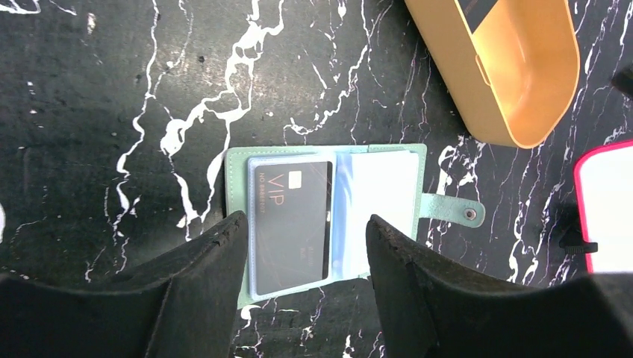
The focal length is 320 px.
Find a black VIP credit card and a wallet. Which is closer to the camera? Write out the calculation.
Black VIP credit card: at (293, 186), depth ≈ 20.4 cm
Wallet: at (359, 179), depth ≈ 22.5 cm
Compare the depths: 20.4 < 22.5
Closer: black VIP credit card
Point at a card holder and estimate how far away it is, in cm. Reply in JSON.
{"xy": [457, 210], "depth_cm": 26.2}
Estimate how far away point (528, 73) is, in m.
0.29
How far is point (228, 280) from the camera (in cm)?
11.5
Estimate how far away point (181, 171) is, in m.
0.18
